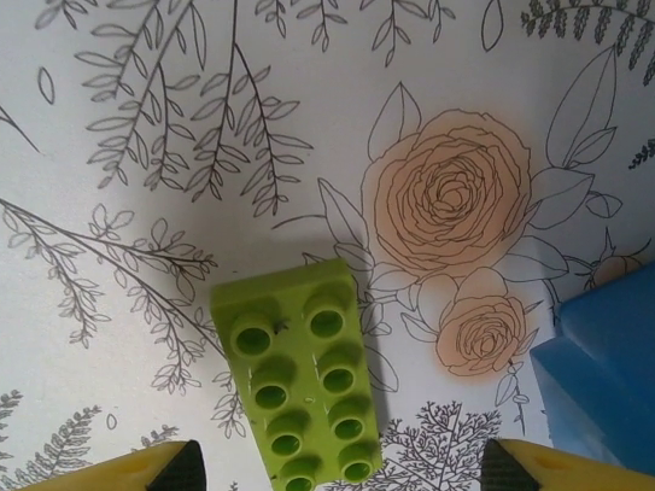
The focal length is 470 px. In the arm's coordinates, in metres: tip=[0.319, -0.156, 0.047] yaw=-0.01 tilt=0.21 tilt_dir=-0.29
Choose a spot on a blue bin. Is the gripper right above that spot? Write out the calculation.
Blue bin: at (625, 374)
Where the gripper would land: (322, 391)
Error right in the picture ≈ 0.062 m
Error up in the picture ≈ 0.011 m
Picture right, in the arm's axes = (cos(yaw), sin(yaw)) = (cos(-0.01), sin(-0.01)) = (1.000, -0.010)
Picture up, in the arm's axes = (-sin(yaw), cos(yaw)) = (0.010, 1.000)
Move = error right × picture right + error up × picture up = 0.062 × (1.000, -0.010) + 0.011 × (0.010, 1.000) = (0.062, 0.010) m
New position = tip + move = (0.319, -0.156) + (0.062, 0.010) = (0.381, -0.146) m
Distance to move = √(0.062² + 0.010²) = 0.063 m
Lined up (within 0.02 m)? 0.063 ≥ 0.02, so no
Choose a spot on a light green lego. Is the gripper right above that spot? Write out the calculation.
Light green lego: at (287, 325)
Where the gripper would land: (322, 391)
Error right in the picture ≈ -0.006 m
Error up in the picture ≈ 0.018 m
Picture right, in the arm's axes = (cos(yaw), sin(yaw)) = (cos(-0.01), sin(-0.01)) = (1.000, -0.010)
Picture up, in the arm's axes = (-sin(yaw), cos(yaw)) = (0.010, 1.000)
Move = error right × picture right + error up × picture up = -0.006 × (1.000, -0.010) + 0.018 × (0.010, 1.000) = (-0.006, 0.018) m
New position = tip + move = (0.319, -0.156) + (-0.006, 0.018) = (0.313, -0.138) m
Distance to move = √((-0.006)² + 0.018²) = 0.019 m
Lined up (within 0.02 m)? 0.019 < 0.02, so yes
